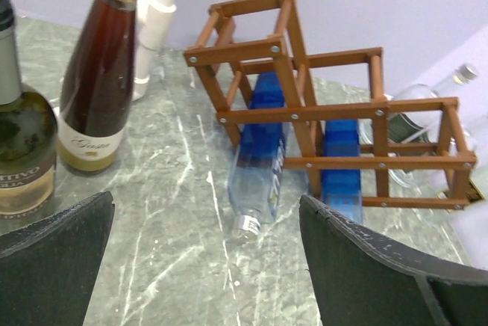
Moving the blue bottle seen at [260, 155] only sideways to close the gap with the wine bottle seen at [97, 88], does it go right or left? left
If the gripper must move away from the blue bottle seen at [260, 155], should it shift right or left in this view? left
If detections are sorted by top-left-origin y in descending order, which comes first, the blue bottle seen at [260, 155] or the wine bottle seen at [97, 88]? the blue bottle
